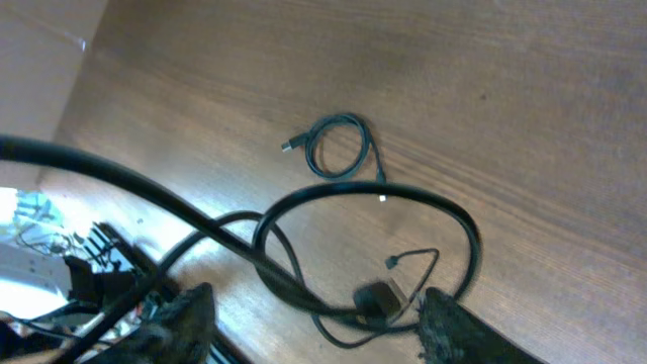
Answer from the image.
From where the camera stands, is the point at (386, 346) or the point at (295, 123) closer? The point at (386, 346).
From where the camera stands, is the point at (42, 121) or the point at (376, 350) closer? The point at (376, 350).
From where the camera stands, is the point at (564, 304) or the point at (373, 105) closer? The point at (564, 304).
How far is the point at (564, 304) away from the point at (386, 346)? 17.7 cm.
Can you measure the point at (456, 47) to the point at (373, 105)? 11.6 cm.
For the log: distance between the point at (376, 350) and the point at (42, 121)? 94.3 cm.
